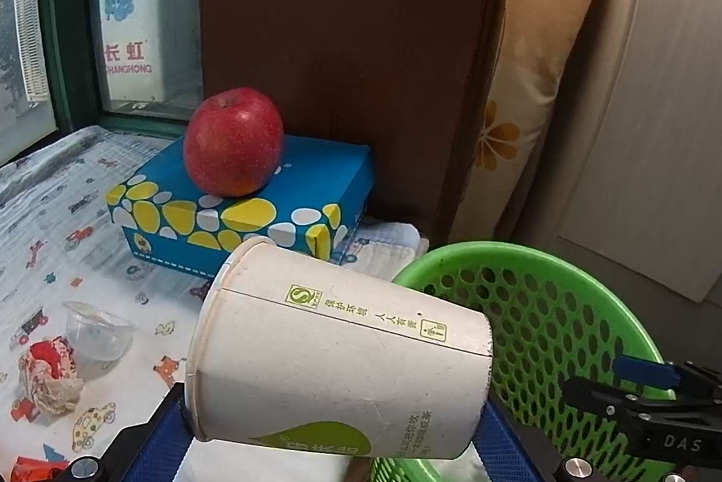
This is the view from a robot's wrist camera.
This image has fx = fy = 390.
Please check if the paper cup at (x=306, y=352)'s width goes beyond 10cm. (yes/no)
No
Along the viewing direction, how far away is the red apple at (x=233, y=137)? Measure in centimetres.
That's 26.4cm.
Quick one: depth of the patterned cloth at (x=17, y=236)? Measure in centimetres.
The depth is 40.2cm.
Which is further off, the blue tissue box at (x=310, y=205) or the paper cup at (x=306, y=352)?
That's the blue tissue box.
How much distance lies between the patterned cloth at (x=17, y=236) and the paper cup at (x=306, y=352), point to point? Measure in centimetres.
roughly 53.1cm
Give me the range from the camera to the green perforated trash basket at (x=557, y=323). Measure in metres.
Looks like 0.343m.
